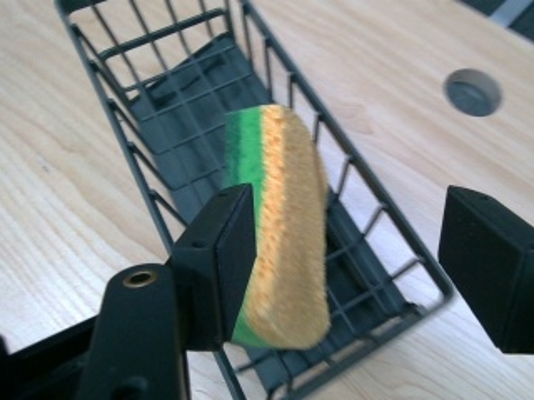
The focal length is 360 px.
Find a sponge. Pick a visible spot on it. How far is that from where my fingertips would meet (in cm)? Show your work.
Where the fingertips would meet: pixel (346, 227), depth ≈ 11.2 cm
Sponge: pixel (287, 225), depth ≈ 13.6 cm
Ahead = object depth - fingertip depth = 13.6 - 11.2 = 2.4 cm
Right of the fingertips ≈ -2.0 cm
Down from the fingertips ≈ 0.1 cm
Total distance = √(ahead² + right² + down²) = √(2.4² + (-2.0)² + 0.1²) = 3.1 cm
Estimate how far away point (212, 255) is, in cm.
7.1
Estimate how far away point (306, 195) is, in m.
0.16
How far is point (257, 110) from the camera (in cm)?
14.4
